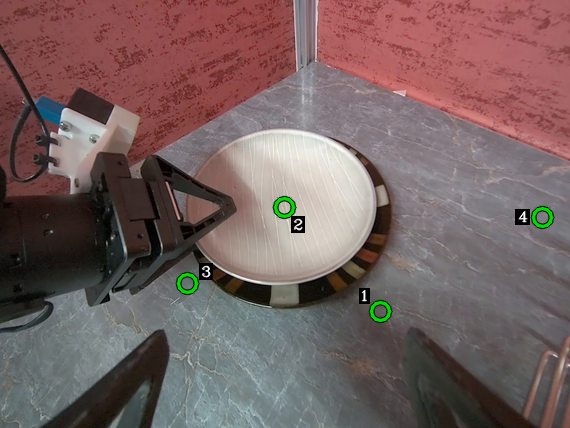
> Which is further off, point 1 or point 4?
I'd go with point 4.
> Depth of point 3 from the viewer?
I'd estimate 25.4 cm.
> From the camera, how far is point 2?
The camera is 27.9 cm from point 2.
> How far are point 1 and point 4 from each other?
Somewhere around 20.8 cm.
